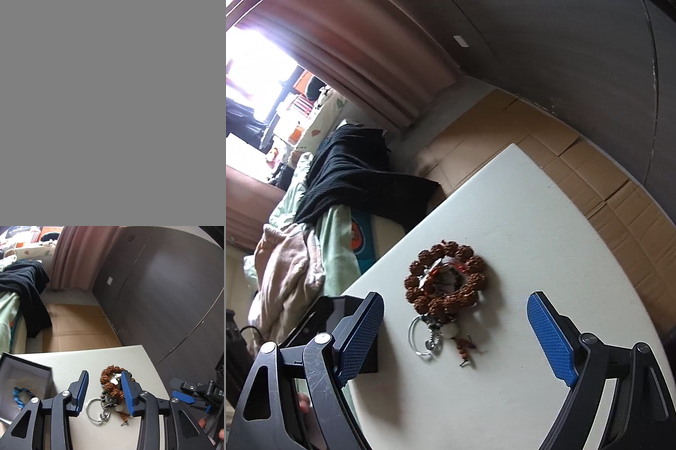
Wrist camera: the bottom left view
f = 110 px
How far apart are the open dark box at pixel (17, 381) and the dark wardrobe at pixel (172, 295) in real space, point to point?
=> 31.2 in
The open dark box at pixel (17, 381) or the white table at pixel (72, 364): which one is nearer the camera?
=> the open dark box
Work out how far the surface at (97, 323) is from the white table at pixel (72, 364).
=> 34.9 in
Let me know the depth of the surface at (63, 333).
=> 32.2 in
I need to know which of the surface at (79, 295) and the dark wardrobe at pixel (172, 295) is farther from the camera.
=> the surface at (79, 295)
How far is the surface at (106, 404) from where the picture was taken?
=> 7.2 in
How far from the surface at (98, 378) is the surface at (133, 324)?
=> 28.0 in
Looking at this photo, what's the depth of the surface at (133, 324)?
=> 34.4 in
